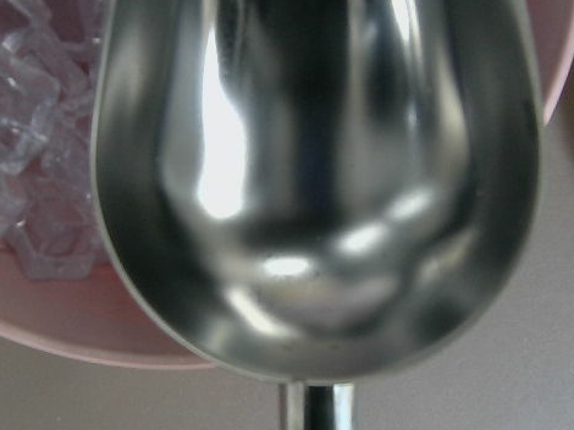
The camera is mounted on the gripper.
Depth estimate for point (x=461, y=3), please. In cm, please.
14.2
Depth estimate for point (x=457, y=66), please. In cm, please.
14.3
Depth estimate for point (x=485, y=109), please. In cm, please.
14.5
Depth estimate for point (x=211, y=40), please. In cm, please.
14.0
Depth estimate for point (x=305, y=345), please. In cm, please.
13.1
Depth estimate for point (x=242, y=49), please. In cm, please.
14.0
